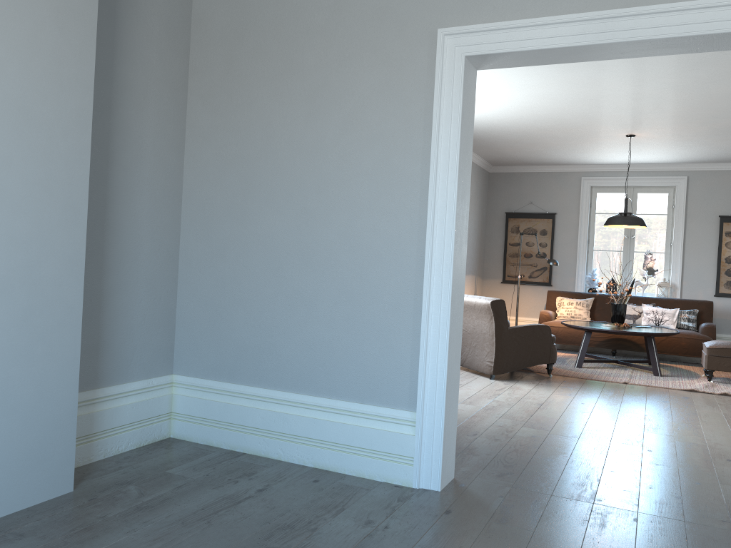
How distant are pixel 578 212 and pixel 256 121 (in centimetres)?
728

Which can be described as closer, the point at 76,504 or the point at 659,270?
the point at 76,504

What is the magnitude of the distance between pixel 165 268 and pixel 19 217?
1.18m

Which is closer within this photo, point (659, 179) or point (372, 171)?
point (372, 171)

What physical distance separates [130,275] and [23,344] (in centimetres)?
91

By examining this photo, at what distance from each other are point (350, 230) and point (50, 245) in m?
1.38

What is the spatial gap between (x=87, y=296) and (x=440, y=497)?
1.96 metres

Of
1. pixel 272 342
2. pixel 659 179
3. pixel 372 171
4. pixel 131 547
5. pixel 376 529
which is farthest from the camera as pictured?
pixel 659 179

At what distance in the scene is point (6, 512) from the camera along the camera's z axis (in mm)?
2476

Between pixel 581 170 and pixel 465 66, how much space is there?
7.23 meters

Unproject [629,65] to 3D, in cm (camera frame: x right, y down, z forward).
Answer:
(208, -161, 499)

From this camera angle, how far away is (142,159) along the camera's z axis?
3.40 meters

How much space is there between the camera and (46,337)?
2600mm

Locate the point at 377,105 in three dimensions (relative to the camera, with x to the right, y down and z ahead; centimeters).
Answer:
(6, -83, 319)

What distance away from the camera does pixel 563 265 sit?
9.74m

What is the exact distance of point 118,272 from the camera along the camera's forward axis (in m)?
3.29

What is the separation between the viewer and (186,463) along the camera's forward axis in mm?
3210

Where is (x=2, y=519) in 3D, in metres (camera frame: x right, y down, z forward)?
(-1.40, 0.96, 2.44)

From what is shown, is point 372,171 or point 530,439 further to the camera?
point 530,439

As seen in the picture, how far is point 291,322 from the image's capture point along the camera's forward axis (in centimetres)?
338

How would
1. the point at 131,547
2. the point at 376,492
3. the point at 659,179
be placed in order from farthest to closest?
the point at 659,179 > the point at 376,492 > the point at 131,547

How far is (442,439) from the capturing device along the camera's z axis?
9.86ft

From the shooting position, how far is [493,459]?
3557 millimetres
